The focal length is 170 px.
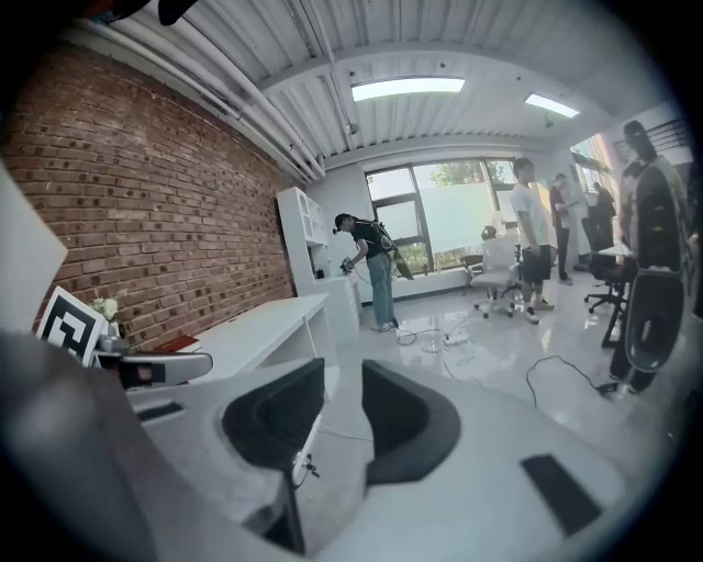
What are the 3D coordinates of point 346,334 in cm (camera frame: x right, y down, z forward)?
(4.8, 61.4, 187.5)

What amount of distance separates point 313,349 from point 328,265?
5.402 ft

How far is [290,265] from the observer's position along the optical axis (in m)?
1.94

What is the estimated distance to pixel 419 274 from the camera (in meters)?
2.93

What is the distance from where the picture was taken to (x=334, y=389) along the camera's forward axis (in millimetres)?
1119

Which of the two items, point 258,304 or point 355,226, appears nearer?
point 258,304

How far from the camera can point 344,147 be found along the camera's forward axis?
2.42m

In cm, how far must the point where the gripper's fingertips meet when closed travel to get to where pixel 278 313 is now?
93.9

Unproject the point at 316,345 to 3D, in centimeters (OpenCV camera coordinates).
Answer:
(-20.8, 52.1, 129.9)

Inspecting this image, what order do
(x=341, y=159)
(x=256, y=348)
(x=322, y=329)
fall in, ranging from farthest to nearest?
(x=341, y=159) → (x=322, y=329) → (x=256, y=348)

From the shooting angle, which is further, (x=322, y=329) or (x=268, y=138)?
(x=268, y=138)

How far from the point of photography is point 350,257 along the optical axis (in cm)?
290.9

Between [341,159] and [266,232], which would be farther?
[341,159]

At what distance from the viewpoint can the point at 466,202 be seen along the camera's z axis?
2.60 metres

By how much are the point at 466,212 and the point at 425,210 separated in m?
0.84

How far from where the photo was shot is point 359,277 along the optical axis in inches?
115.41

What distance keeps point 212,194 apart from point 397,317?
2.44m

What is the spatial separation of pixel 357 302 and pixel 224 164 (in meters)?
2.30

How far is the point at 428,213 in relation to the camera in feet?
9.16

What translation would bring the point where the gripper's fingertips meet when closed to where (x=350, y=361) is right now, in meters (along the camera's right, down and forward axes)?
(0.088, 0.702, 1.363)

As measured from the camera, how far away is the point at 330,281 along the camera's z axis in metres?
1.81

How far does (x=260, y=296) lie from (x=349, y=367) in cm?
100.4

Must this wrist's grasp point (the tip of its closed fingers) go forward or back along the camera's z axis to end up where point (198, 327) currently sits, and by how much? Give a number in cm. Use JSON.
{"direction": "forward", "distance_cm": 66.3}

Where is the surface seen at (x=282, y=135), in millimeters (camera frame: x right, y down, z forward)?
(-705, -1735, 1535)

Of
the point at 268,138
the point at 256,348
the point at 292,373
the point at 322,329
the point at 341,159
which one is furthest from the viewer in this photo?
the point at 341,159

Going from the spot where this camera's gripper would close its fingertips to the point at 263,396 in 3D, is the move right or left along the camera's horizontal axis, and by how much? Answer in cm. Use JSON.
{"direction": "left", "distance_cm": 2.7}

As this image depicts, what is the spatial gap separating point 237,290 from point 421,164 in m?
3.60
